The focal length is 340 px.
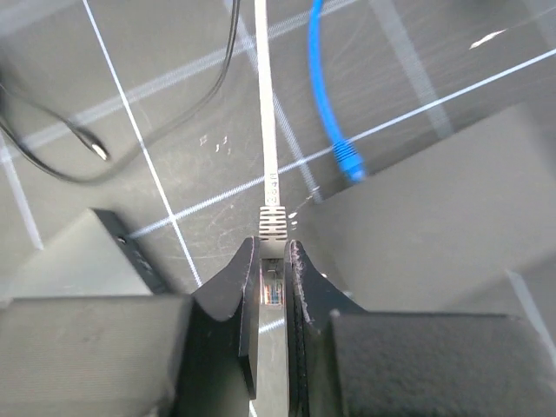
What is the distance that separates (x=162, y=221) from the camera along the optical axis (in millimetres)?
266

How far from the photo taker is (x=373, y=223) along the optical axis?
9.11 inches

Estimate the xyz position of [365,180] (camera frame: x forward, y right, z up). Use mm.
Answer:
(234, 59, 19)

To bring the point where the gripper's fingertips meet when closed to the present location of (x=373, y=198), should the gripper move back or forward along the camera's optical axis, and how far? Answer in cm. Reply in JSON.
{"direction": "forward", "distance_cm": 8.3}

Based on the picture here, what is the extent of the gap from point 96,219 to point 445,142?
0.250 metres

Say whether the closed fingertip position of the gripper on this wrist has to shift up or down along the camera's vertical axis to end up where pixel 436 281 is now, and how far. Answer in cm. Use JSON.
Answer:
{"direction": "down", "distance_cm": 3.1}

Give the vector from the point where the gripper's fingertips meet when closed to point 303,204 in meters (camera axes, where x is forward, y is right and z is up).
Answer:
(0.111, 0.021, 0.021)

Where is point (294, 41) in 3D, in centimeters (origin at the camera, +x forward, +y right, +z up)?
(26.8, 1.2, 13.2)

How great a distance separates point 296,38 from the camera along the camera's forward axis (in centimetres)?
26.8

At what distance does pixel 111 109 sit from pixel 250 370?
10.26 inches

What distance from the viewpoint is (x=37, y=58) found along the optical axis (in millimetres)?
280

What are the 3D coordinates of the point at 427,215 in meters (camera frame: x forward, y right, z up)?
(0.229, 0.100, -0.005)

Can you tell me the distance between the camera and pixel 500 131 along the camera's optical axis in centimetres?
22.9

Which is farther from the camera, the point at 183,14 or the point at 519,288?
the point at 183,14

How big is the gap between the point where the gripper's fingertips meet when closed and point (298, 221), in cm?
11.2

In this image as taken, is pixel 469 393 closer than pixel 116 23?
Yes

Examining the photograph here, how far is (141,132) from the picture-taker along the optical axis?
0.271 meters

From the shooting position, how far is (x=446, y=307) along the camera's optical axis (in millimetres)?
226

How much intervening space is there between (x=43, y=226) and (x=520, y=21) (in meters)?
0.406

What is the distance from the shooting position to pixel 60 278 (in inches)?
9.59

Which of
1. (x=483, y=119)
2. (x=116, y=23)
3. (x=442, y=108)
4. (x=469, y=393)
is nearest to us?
(x=469, y=393)

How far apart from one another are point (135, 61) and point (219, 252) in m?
0.170

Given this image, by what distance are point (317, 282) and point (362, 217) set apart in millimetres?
146

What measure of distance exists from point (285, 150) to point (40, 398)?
24.4 centimetres

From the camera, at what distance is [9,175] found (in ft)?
0.904

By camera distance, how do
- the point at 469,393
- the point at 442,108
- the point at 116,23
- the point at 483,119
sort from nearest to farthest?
the point at 469,393
the point at 483,119
the point at 442,108
the point at 116,23
